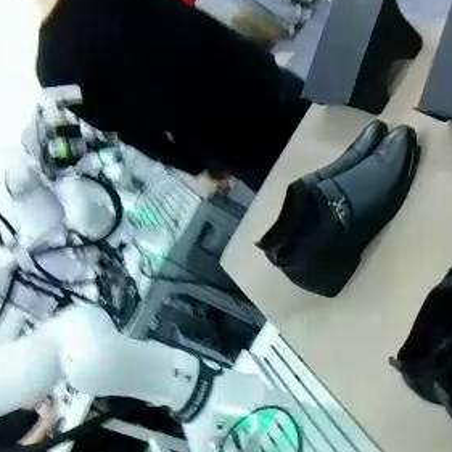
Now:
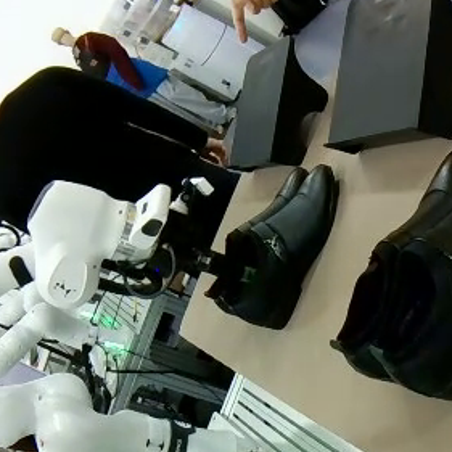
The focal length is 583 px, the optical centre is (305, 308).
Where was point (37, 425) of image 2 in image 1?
[64, 348]
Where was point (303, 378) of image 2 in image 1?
[347, 362]
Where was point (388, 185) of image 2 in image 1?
out of view
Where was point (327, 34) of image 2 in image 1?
out of view
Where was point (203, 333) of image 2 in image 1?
[246, 275]
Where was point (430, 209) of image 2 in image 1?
out of view
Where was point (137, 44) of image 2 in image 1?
out of view
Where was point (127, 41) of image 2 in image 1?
out of view
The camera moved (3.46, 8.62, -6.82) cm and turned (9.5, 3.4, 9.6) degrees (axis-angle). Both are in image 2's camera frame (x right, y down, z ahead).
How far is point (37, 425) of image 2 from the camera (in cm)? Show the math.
In image 1: (64, 348)
Lens distortion: too large to triangulate
Depth ≈ 98.5 cm
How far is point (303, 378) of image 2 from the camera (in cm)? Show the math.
In image 1: (347, 362)
Lens distortion: small
With the camera's turn undone = (347, 362) rotated by (-9.5, -3.4, -9.6) degrees = (330, 456)
Parallax in y = 456 − 378 = 78 px
Pixels from centre = 456 − 308 = 148 px
Depth = (focal length × move down − pixels from centre × move ahead) ÷ parallax = (583 × 8.62 − 148 × (-6.82)) ÷ 78 = (5025.46 − (-1009.36)) ÷ 78 = 6034.82 ÷ 78 = 77.4 cm
